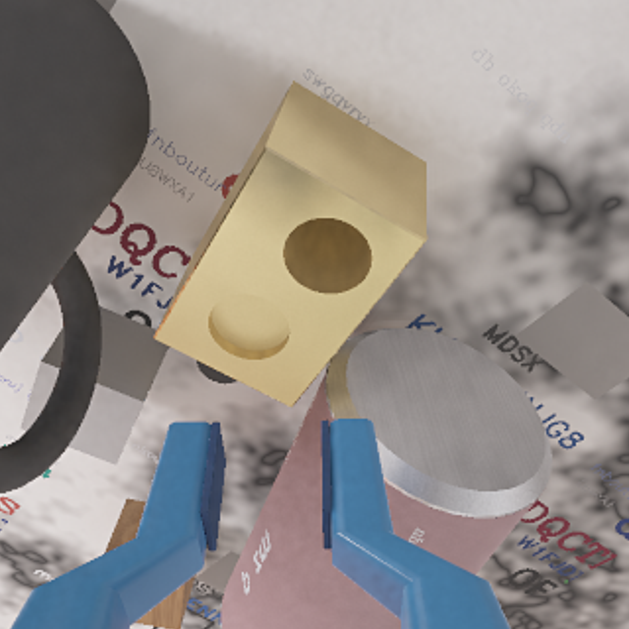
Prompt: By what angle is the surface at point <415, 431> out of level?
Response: Around 90 degrees

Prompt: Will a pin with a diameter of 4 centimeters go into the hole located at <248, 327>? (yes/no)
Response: No

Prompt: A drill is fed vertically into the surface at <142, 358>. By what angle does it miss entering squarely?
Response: Around 90 degrees

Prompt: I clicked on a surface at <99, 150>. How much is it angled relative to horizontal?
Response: Around 90 degrees

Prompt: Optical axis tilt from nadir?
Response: Around 37 degrees

